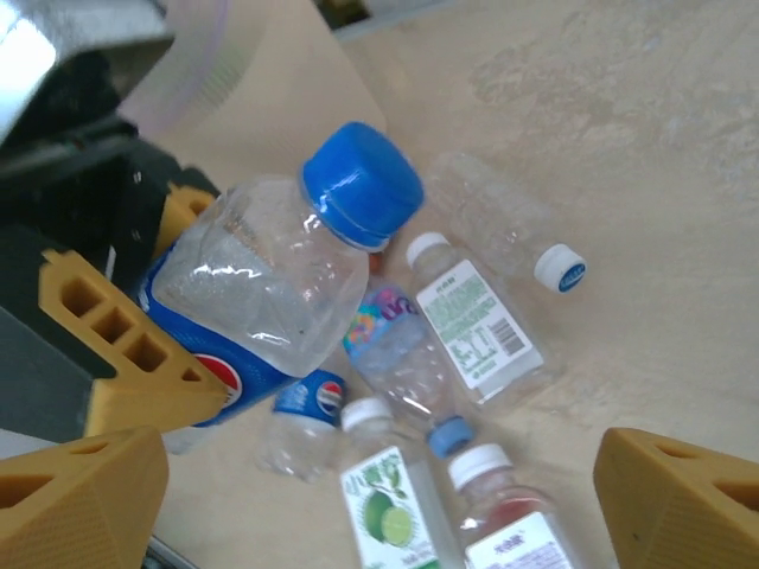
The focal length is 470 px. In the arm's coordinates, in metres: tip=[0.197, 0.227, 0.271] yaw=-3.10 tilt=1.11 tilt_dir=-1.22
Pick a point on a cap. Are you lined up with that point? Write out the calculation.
Cap: pixel (362, 186)
Going straight down, the gripper lands at: (607, 528)
Gap right in the image ≈ 0.002 m
Gap up in the image ≈ 0.059 m
Image right, in the arm's axes = (cos(yaw), sin(yaw)) = (cos(-3.10), sin(-3.10)) = (-0.999, -0.042)
Image up, in the arm's axes = (-sin(yaw), cos(yaw)) = (0.042, -0.999)
Move = gap right × image right + gap up × image up = 0.002 × (-0.999, -0.042) + 0.059 × (0.042, -0.999) = (0.000, -0.059) m
New position = tip + move = (0.197, 0.227) + (0.000, -0.059) = (0.197, 0.168) m
Distance to move = √(0.000² + (-0.059)²) = 0.059 m
Lined up (within 0.02 m)? 0.059 ≥ 0.02, so no
